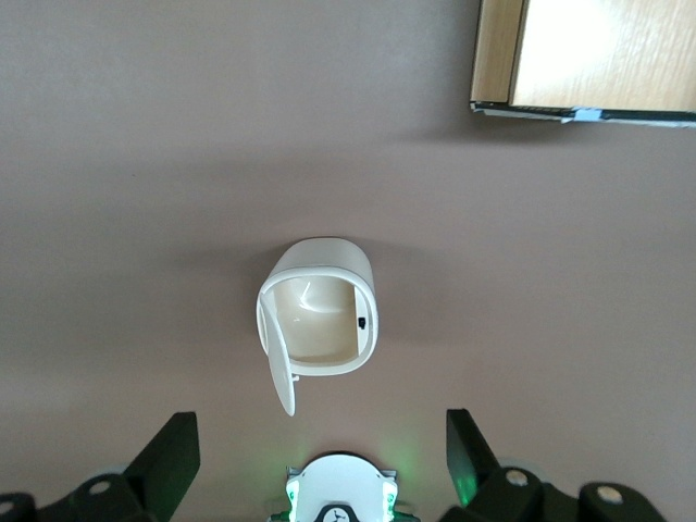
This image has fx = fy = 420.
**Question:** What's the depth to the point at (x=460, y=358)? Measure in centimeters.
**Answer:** 63.0 cm

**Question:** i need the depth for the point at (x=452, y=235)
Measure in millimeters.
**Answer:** 561 mm

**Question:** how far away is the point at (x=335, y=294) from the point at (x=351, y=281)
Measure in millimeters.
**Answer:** 144 mm

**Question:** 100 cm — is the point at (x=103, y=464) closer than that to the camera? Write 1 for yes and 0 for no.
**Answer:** 1

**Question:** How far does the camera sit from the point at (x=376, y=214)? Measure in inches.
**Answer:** 21.8 in

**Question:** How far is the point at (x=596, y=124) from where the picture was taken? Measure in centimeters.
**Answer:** 50.6 cm

